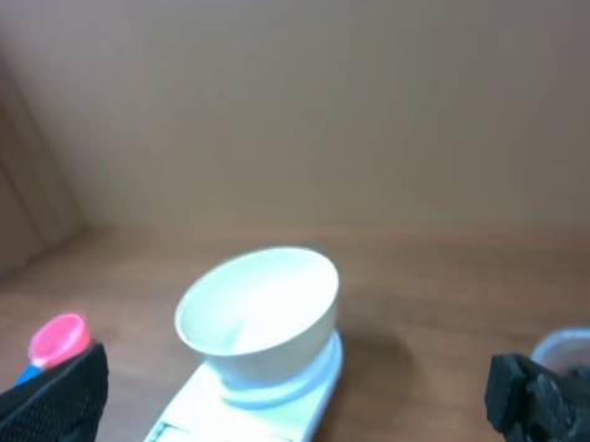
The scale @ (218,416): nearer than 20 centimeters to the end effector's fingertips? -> no
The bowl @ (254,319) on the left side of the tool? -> yes
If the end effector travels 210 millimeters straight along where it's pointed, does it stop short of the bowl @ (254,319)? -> yes
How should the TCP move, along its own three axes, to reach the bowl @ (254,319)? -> left 6.1 centimeters, down 22.7 centimeters, forward 31.1 centimeters
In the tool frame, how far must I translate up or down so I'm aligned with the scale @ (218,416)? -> down 25.6 centimeters
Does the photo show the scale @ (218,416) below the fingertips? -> yes
